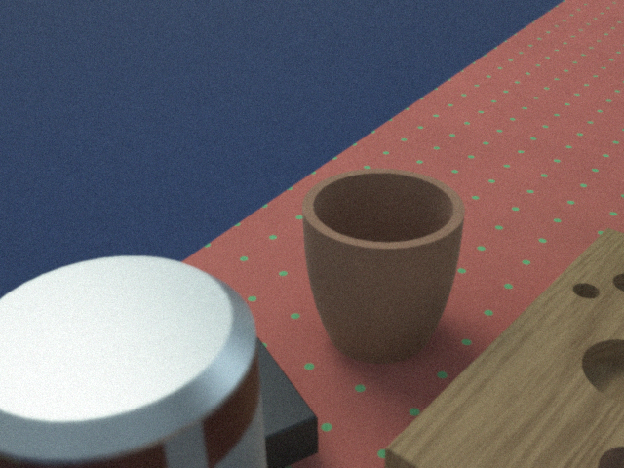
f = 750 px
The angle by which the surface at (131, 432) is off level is 45°.
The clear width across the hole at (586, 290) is 0.4 in.
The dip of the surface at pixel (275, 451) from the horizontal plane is 90°.
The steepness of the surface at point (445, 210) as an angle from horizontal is 89°.
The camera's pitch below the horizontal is 32°.
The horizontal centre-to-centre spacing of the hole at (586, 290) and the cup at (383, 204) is 3.5 in.
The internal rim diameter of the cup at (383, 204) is 2.3 in.
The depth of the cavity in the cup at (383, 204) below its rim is 2.3 in.
